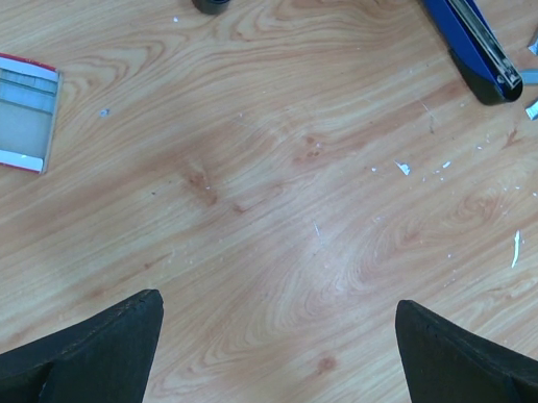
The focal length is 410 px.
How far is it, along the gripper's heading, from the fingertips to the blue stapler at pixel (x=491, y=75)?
About 9.7 in.
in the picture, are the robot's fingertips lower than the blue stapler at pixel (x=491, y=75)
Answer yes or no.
Yes.
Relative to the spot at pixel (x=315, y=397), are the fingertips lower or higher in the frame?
Higher.
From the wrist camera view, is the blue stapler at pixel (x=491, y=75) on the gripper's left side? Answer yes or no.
no
